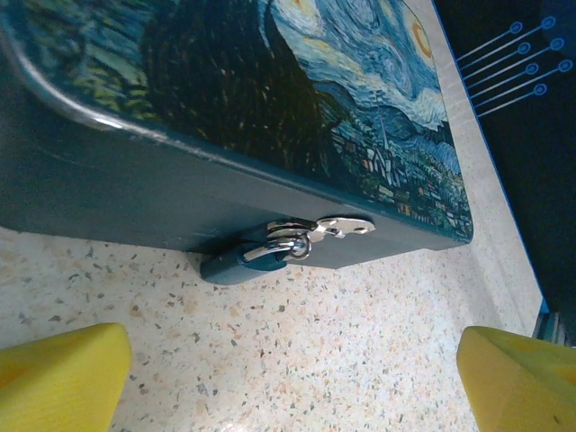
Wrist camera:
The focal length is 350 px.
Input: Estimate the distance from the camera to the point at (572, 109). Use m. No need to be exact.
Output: 0.54
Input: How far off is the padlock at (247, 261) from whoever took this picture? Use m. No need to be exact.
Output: 0.12
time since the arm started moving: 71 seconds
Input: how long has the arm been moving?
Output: the arm has been moving for 71 seconds.
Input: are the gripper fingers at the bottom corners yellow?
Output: yes, they're yellow
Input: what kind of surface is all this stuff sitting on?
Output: a pale speckled surface
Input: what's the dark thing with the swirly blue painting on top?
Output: a box or tin
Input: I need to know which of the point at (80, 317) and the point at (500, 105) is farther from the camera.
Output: point at (500, 105)
